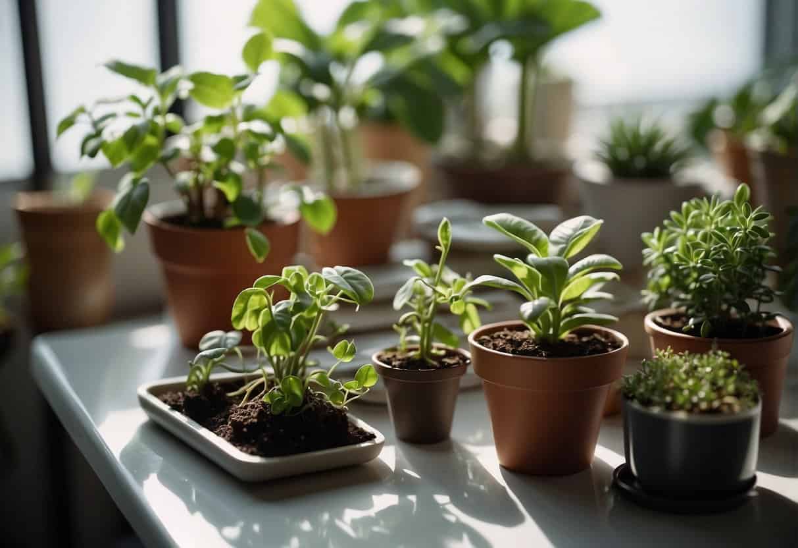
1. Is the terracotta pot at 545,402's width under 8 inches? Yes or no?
yes
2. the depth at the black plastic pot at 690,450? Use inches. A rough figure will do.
The camera is 41 inches from the black plastic pot at 690,450.
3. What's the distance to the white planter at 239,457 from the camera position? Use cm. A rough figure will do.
That's 109 centimetres.
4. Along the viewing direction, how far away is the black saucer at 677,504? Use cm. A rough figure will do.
About 105 centimetres.
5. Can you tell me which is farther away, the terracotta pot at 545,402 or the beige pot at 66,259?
I'd go with the beige pot.
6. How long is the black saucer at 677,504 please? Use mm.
It measures roughly 107 millimetres.
